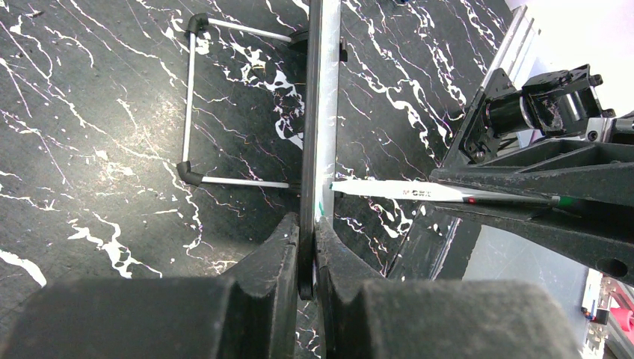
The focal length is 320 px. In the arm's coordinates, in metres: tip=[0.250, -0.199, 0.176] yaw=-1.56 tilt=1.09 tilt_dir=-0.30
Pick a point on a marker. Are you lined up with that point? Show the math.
Marker: pixel (395, 190)
Going straight down, the gripper lands at: (214, 222)
Gap right in the image ≈ 0.049 m
Gap up in the image ≈ 0.016 m
Image right, in the arm's axes = (cos(yaw), sin(yaw)) = (cos(-1.56), sin(-1.56)) = (0.011, -1.000)
Image up, in the arm's axes = (-sin(yaw), cos(yaw)) = (1.000, 0.011)
Move = gap right × image right + gap up × image up = 0.049 × (0.011, -1.000) + 0.016 × (1.000, 0.011) = (0.017, -0.049) m
Goal = tip + move = (0.250, -0.199) + (0.017, -0.049) = (0.267, -0.248) m
Length of the move = √(0.017² + (-0.049)²) = 0.052 m
Lined up (within 0.02 m)? 0.052 ≥ 0.02, so no
